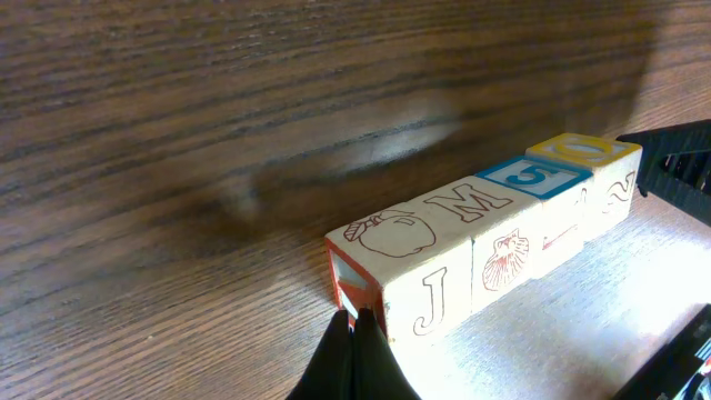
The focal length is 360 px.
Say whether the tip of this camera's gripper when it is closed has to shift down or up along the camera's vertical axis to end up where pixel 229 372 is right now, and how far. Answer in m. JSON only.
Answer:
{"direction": "down", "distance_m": 0.018}

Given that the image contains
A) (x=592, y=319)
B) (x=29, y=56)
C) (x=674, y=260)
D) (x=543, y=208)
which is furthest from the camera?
(x=674, y=260)

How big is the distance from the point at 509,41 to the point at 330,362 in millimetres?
117

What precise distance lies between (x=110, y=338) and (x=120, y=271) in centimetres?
1.8

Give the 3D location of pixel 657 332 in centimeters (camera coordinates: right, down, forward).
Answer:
(29.8, 13.1, 35.4)

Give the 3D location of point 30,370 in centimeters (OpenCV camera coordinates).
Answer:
(-7.2, 3.8, 7.9)

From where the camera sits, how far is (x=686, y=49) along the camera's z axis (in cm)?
19.4

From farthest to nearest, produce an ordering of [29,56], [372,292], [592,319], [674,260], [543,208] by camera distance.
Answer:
[674,260] > [592,319] > [543,208] > [372,292] > [29,56]

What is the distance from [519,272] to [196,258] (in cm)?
9.5

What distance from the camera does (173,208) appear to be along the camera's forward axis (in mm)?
84

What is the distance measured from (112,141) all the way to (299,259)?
56 mm

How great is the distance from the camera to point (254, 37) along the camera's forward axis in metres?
0.082

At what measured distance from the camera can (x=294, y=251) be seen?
0.105 m

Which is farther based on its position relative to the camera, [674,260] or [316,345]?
[674,260]

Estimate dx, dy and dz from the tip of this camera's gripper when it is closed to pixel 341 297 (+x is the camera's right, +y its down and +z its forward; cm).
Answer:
(-0.4, -0.3, 1.9)

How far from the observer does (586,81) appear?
15.5 cm

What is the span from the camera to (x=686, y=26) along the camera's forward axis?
18.5 cm

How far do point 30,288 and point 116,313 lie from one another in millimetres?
17

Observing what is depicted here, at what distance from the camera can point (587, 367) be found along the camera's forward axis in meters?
0.277

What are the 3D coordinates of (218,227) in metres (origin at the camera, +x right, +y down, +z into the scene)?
(-0.035, 0.007, 0.091)

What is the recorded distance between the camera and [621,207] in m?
0.138

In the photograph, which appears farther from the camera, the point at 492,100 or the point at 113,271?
the point at 492,100

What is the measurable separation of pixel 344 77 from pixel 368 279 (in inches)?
2.10

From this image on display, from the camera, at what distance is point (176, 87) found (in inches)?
3.03

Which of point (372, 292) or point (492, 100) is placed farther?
point (492, 100)

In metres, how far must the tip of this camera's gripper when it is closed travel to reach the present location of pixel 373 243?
0.023

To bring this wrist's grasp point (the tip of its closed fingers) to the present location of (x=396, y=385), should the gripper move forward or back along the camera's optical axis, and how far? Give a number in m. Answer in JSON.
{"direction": "back", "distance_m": 0.037}
